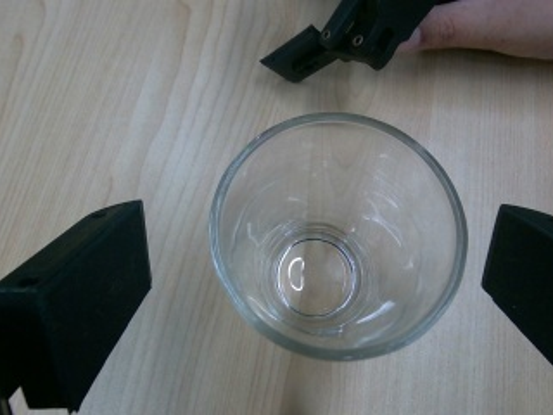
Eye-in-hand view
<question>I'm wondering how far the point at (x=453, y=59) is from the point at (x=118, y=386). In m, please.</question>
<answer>About 0.263 metres.</answer>
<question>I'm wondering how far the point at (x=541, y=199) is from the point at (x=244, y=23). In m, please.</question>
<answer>About 0.208 metres.</answer>
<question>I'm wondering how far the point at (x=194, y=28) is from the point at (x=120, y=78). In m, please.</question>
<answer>About 0.058 metres.</answer>
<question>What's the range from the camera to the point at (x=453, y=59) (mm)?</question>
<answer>About 230 millimetres.</answer>
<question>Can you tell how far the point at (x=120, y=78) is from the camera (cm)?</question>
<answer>About 23.6 centimetres.</answer>
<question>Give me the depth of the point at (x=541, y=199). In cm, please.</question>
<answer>About 20.3 centimetres.</answer>
